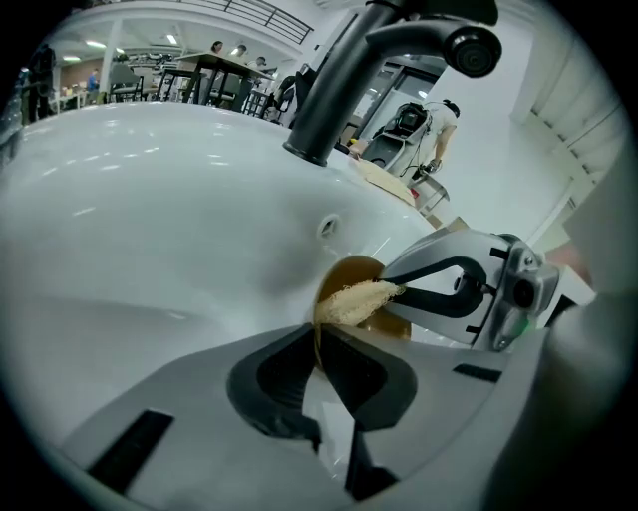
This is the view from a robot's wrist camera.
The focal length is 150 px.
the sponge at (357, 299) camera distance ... 12 cm
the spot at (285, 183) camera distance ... 10 cm
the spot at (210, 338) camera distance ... 8 cm
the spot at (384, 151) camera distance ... 104 cm
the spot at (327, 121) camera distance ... 10 cm
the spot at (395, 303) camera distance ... 12 cm
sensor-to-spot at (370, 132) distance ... 243 cm
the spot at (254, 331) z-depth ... 10 cm
